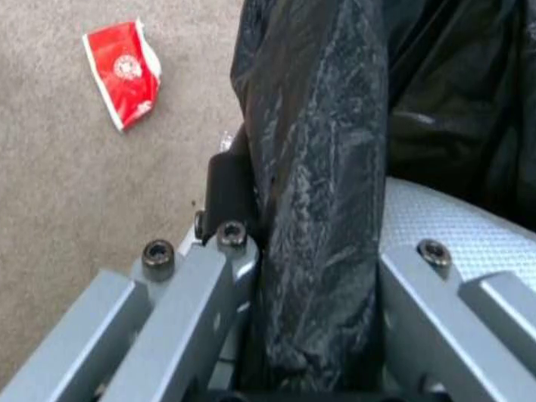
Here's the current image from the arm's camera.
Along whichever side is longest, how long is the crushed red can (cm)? Measured end to end, the crushed red can is approximately 15.0 centimeters.
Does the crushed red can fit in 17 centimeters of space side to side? Yep
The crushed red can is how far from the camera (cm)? The camera's distance to the crushed red can comes out to 59.5 centimeters.
